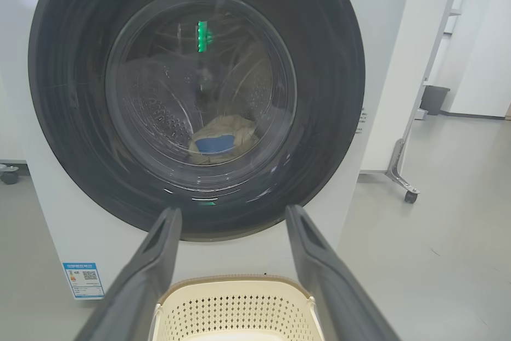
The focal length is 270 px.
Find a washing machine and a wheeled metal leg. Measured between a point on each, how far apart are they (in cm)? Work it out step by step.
Washing machine: at (195, 79), depth: about 44.8 cm
Wheeled metal leg: at (392, 172), depth: about 122.9 cm
Offset across the image: about 82.7 cm
Depth offset = 122.9 - 44.8 = 78.1 cm
Total distance = sqrt(offset across the image^2 + depth offset^2) = sqrt(82.7^2 + 78.1^2) = 113.7 cm
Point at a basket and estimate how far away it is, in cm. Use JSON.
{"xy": [234, 323], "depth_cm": 54.7}
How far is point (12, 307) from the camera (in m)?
0.578
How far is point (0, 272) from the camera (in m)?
0.663
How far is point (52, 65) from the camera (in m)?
0.341
